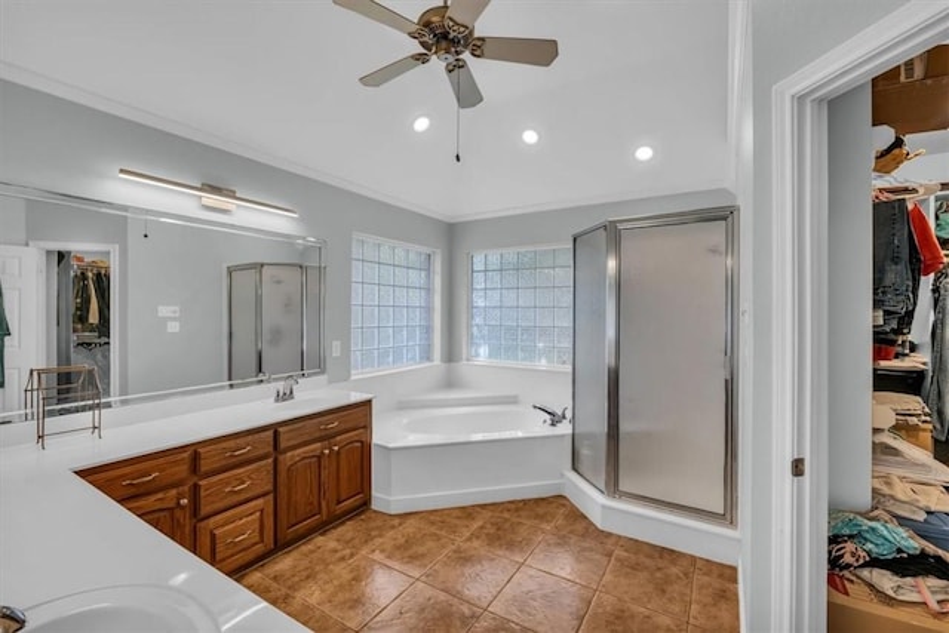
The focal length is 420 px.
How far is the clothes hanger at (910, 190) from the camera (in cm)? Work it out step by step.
Edge pixels: (872, 181), (939, 190)
Actual size ~ 32.3 cm
Size in the image = sqrt((939 - 872)**2 + (190 - 181)**2) = 68 px
Distance = focal length * actual size / size in the image = 420 * 32.3 / 68 = 199.5 cm
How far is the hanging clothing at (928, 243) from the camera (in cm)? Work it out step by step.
Edge pixels: (915, 202), (932, 274)
Actual size ~ 33.8 cm
Size in the image = sqrt((932 - 915)**2 + (274 - 202)**2) = 74 px
Distance = focal length * actual size / size in the image = 420 * 33.8 / 74 = 191.8 cm
